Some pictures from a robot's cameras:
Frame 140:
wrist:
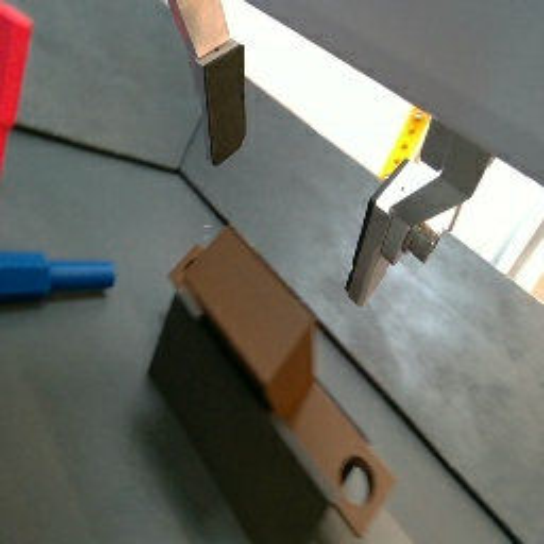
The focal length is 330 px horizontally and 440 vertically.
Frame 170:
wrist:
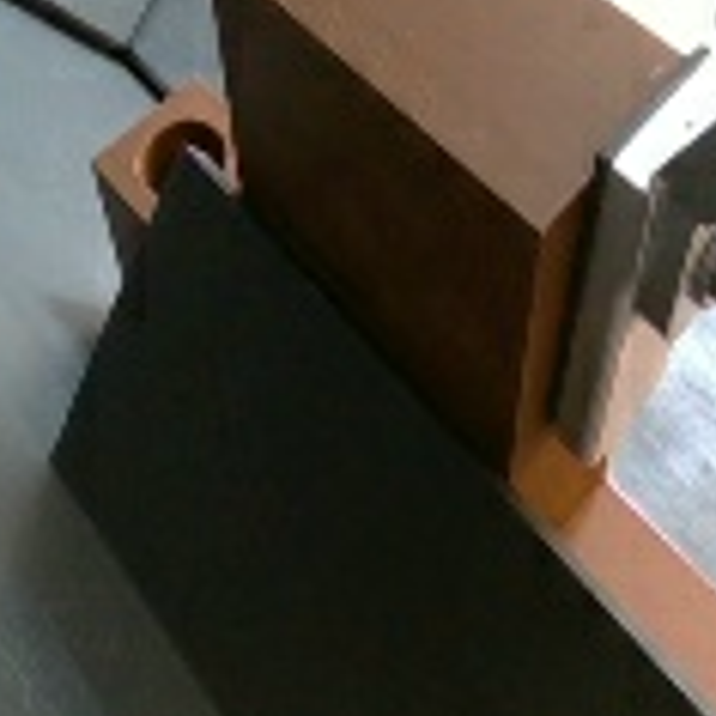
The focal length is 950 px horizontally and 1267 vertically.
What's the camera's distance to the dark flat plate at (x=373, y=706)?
13.2 cm.
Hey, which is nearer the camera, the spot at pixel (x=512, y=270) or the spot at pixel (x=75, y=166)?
The spot at pixel (x=512, y=270).
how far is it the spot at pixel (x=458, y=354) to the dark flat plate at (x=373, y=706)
3.9 cm.
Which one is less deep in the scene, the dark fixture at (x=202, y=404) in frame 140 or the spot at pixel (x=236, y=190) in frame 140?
The dark fixture at (x=202, y=404) in frame 140.
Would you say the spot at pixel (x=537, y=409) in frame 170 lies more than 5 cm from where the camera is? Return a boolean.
True
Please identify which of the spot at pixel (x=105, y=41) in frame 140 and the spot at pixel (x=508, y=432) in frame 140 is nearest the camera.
The spot at pixel (x=508, y=432) in frame 140.
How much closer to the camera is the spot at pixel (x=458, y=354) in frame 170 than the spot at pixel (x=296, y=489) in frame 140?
3.0 cm.
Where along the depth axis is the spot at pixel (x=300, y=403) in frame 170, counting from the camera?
14.3 cm.
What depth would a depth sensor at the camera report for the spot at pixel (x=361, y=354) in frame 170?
13.8 cm.
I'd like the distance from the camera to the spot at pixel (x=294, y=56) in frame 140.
74.9 cm.
